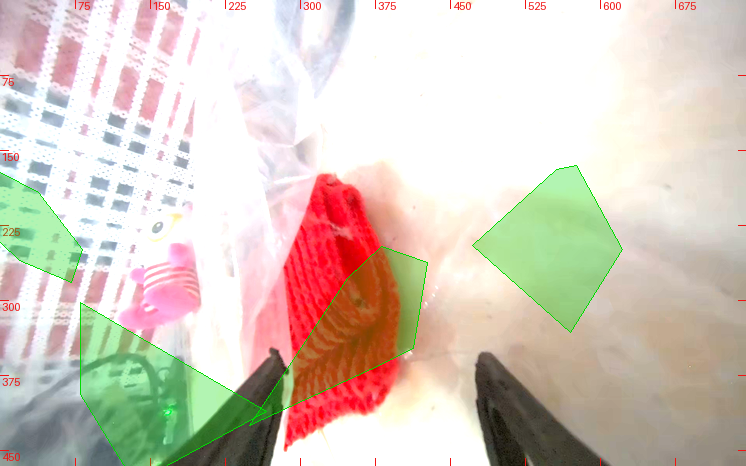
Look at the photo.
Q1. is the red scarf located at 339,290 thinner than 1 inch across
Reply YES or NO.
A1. NO

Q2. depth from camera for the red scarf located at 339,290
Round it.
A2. 5 inches

